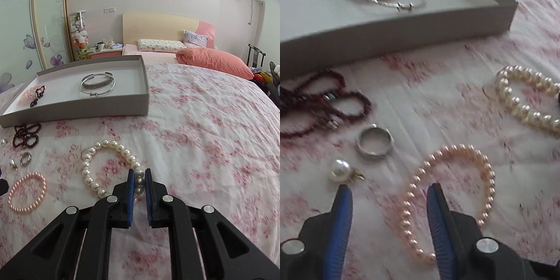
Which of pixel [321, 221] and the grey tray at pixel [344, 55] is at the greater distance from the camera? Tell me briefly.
The more distant is the grey tray at pixel [344, 55].
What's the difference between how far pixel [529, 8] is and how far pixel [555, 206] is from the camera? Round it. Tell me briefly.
by 6 inches
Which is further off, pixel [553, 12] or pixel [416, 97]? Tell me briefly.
Pixel [553, 12] sits farther back.
